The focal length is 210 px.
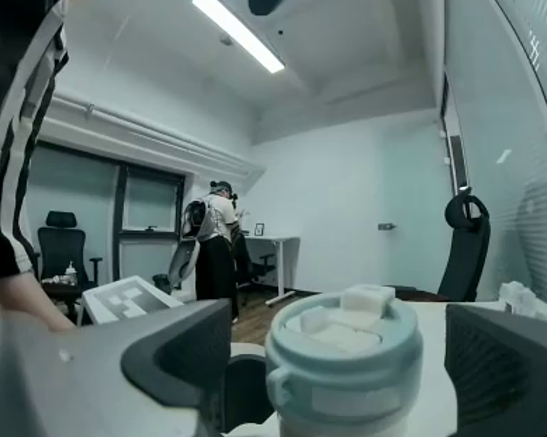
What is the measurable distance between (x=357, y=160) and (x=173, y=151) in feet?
8.08

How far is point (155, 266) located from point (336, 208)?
2.71 meters

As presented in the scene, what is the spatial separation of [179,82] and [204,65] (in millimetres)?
465

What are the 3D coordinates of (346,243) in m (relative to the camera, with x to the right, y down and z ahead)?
(0.923, 0.337, 2.607)

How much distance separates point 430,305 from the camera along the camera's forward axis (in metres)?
0.50

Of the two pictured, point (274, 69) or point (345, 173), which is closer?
point (274, 69)

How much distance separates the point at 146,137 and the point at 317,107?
7.911ft

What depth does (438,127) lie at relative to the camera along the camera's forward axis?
6.179 ft

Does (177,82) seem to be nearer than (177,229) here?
Yes

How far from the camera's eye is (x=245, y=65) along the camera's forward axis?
2.81 metres

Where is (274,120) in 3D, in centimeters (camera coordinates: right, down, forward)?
(-3.2, -174.4, 361.2)

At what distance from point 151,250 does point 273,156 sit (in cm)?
235.6

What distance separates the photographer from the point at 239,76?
304.5cm

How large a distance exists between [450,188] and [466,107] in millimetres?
1259

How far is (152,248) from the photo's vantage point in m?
3.04

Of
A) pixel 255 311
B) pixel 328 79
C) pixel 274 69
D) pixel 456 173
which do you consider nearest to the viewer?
pixel 456 173

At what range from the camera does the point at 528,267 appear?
374 mm

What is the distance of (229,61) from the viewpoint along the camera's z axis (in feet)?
8.92

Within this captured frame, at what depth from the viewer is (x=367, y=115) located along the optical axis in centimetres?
250.4

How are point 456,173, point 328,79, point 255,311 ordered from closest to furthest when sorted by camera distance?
point 456,173
point 255,311
point 328,79

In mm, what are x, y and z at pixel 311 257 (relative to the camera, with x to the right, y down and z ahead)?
(517, 559, 2941)

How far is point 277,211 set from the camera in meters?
3.38
